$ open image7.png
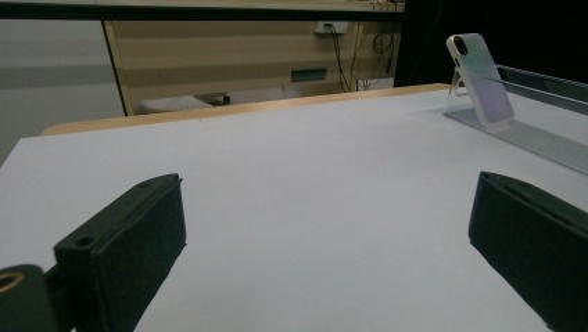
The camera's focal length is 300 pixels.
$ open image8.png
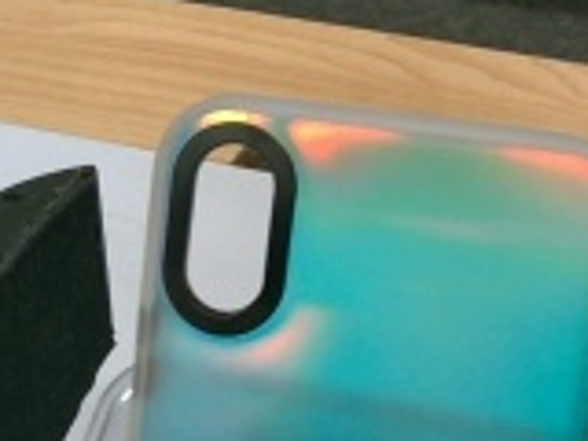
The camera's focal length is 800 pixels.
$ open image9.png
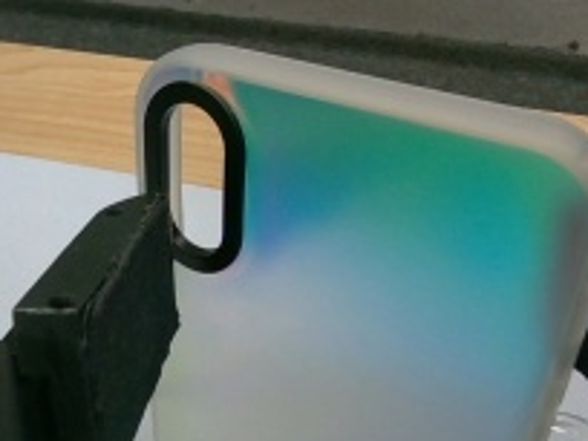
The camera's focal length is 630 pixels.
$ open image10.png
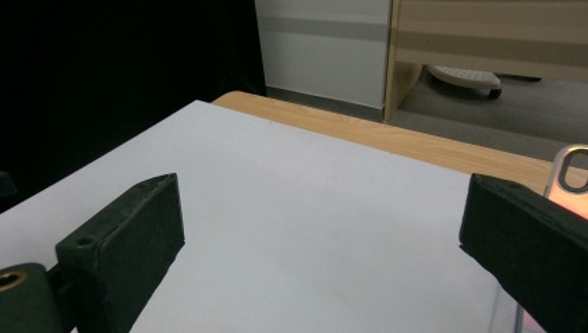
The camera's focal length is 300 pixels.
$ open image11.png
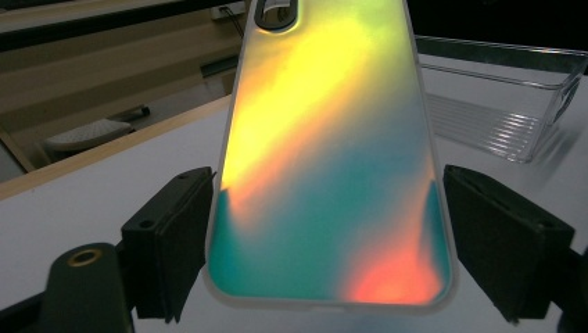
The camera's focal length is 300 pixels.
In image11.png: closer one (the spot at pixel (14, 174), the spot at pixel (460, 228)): The spot at pixel (460, 228).
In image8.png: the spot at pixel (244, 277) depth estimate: 235 millimetres.
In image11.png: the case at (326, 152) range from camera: 92 millimetres.
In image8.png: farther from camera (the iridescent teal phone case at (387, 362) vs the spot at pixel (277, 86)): The spot at pixel (277, 86).
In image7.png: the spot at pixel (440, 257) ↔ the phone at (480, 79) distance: 325 millimetres.
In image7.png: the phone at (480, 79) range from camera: 424 millimetres.
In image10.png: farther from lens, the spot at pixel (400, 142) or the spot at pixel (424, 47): The spot at pixel (424, 47).
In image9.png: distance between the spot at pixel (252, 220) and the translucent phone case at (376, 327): 24 millimetres.
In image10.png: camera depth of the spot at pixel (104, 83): 1124 millimetres.
